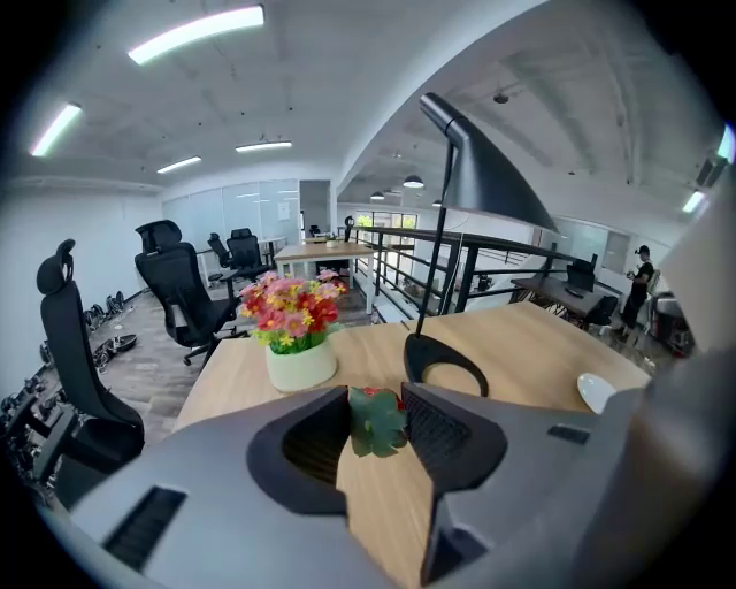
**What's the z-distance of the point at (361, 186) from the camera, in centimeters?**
Somewhere near 659.0 centimeters.

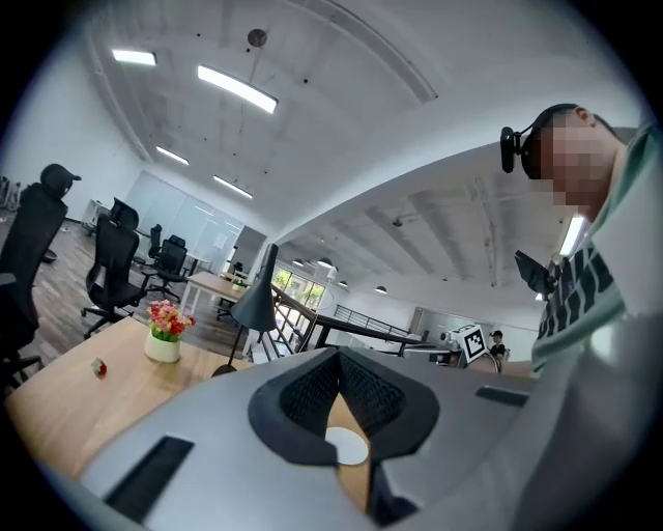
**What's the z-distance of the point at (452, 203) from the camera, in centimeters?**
Somewhere near 253.4 centimeters.

